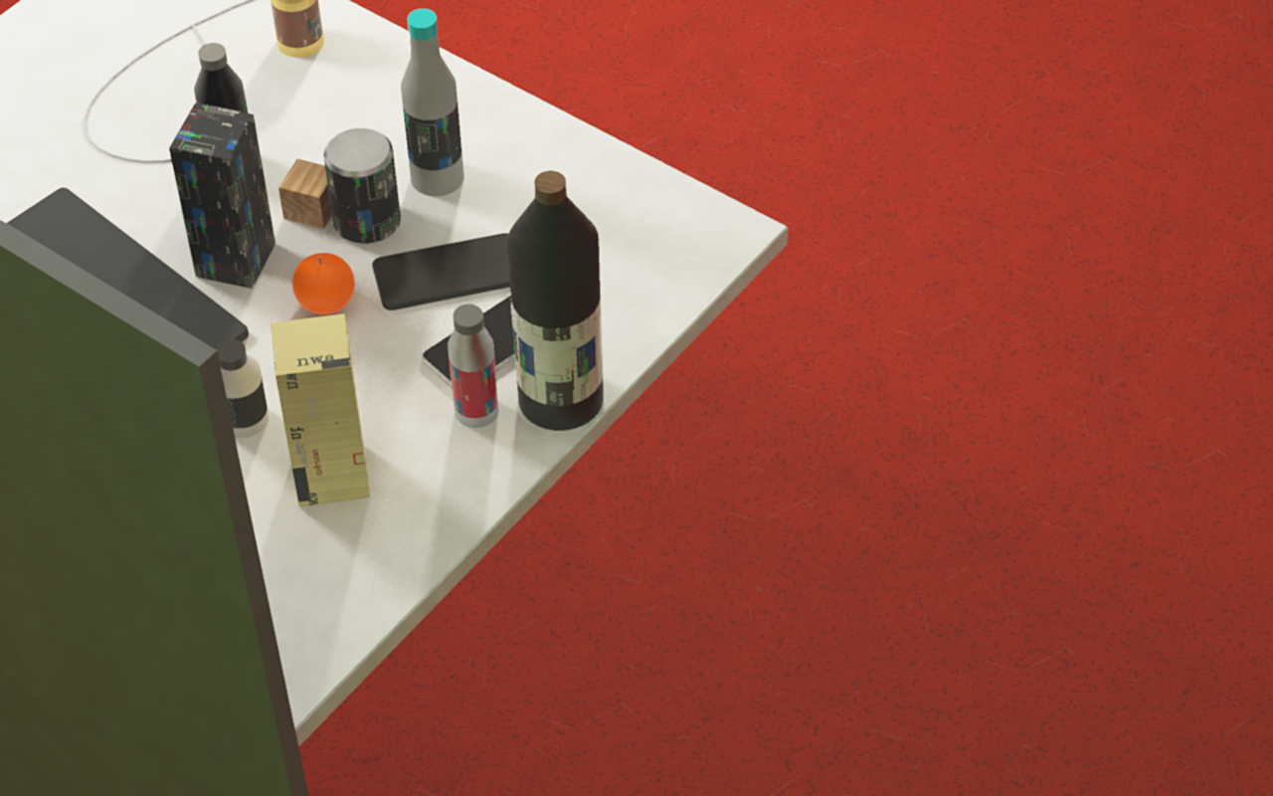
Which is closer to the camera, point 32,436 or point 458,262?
point 32,436

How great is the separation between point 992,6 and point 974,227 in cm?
47.6

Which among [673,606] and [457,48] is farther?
[457,48]

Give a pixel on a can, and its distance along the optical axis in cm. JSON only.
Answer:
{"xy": [362, 185], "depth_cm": 264.5}

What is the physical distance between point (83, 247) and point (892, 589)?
3.607 ft

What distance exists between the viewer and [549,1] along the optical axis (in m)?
3.884

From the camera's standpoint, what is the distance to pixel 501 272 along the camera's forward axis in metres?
2.679

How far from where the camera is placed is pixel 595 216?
2.742 meters

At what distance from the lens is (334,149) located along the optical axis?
265.6 cm

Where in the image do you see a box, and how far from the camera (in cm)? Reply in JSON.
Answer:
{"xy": [223, 194], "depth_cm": 257.3}

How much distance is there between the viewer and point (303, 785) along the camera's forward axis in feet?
7.757

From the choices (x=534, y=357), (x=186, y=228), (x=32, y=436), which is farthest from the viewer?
(x=186, y=228)

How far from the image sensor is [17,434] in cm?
220.1

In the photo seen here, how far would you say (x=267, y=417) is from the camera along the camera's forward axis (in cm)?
255.1

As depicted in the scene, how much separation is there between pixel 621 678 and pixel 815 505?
1.191 feet

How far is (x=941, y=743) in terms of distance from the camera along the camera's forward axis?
3.011 m

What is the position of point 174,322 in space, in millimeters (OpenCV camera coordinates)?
(-483, -79, 2631)

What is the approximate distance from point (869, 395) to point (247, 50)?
3.182 feet

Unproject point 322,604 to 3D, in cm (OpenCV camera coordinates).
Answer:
(-30.1, 19.8, 241.1)
